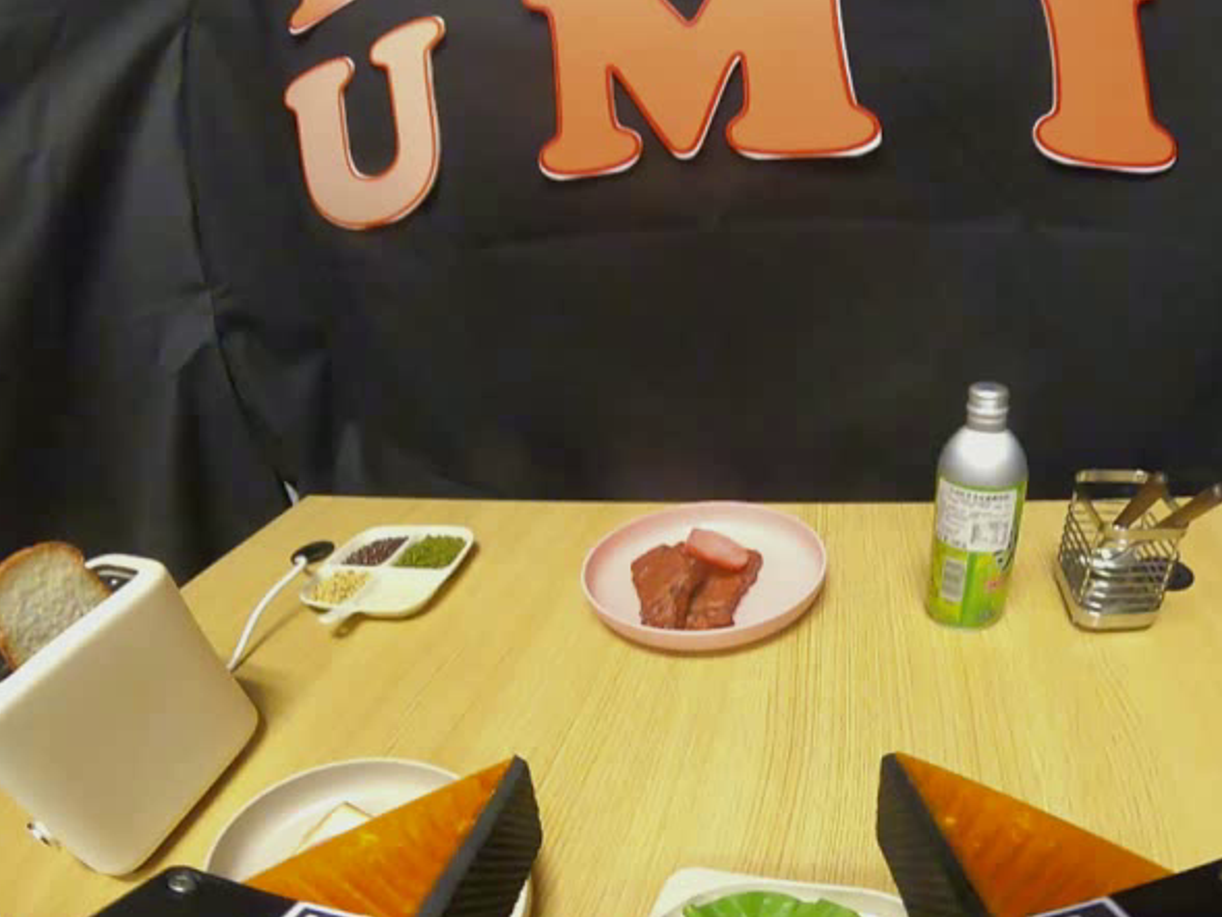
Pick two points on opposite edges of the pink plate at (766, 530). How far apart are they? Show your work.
True span ≈ 20.5 cm
Edge pixels: (581, 576), (822, 576)
Span in pixels = 822 - 581 = 241 px
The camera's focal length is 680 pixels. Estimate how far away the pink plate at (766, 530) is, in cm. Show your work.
Distance from the camera = focal length · true span / span in pixels = 680 · 20.5 / 241 = 57.8 cm
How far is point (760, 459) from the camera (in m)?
0.80
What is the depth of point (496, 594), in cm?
58.7
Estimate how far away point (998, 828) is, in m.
0.10
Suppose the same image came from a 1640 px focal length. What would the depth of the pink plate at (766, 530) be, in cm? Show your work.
Distance from the camera = focal length · true span / span in pixels = 1640 · 20.5 / 241 = 139.5 cm
